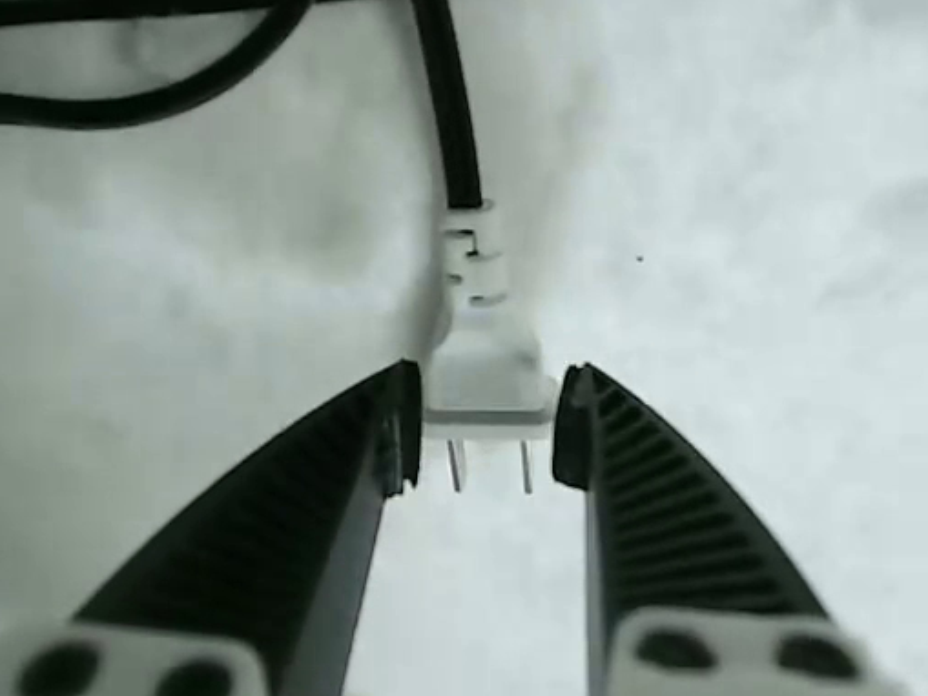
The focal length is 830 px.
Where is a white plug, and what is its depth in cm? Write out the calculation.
Location: (491, 392)
Edges: (490, 201), (490, 440)
Span in the image = 440 - 201 = 239 px
Physical span ≈ 3.8 cm
Distance = focal length * physical span / span in the image = 830 * 3.8 / 239 = 13.2 cm
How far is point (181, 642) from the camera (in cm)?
7.4
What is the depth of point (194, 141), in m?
0.12
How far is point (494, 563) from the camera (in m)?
0.17
